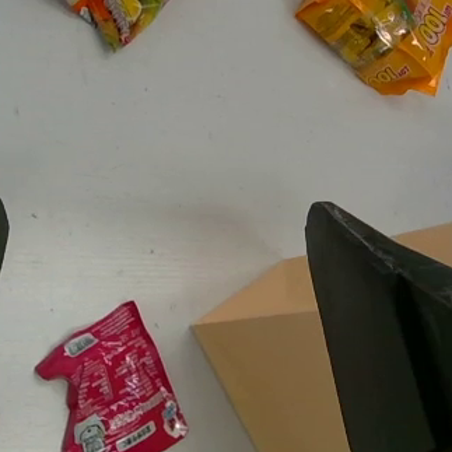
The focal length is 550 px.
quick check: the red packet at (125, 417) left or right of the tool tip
left
